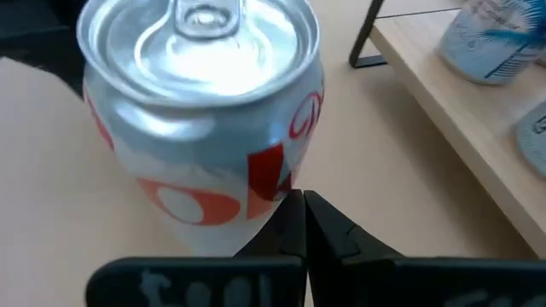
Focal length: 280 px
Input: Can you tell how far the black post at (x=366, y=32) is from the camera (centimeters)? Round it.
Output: Roughly 23 centimeters from the viewpoint.
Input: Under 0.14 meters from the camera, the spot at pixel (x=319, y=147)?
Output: no
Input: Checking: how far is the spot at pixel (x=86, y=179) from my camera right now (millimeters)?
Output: It's about 168 millimeters away.
